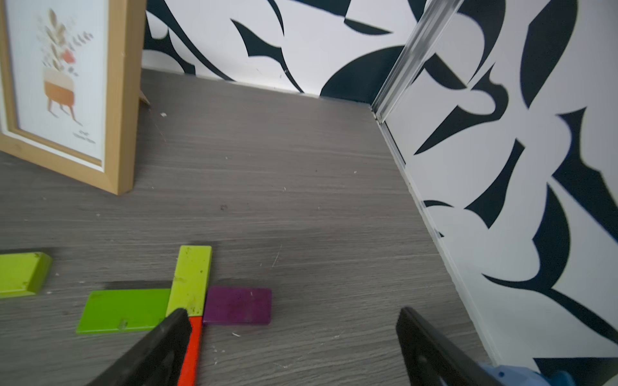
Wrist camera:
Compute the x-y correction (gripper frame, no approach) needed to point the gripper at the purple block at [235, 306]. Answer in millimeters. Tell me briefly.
Shift 59 mm to the left and 86 mm down.
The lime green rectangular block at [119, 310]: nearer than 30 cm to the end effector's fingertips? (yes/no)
yes
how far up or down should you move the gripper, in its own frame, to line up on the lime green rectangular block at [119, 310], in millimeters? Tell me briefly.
Shift 68 mm down.
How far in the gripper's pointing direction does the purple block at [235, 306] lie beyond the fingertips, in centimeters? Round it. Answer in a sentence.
Projected onto the approach axis, the distance from the fingertips to the purple block at [235, 306] comes to 7 cm.
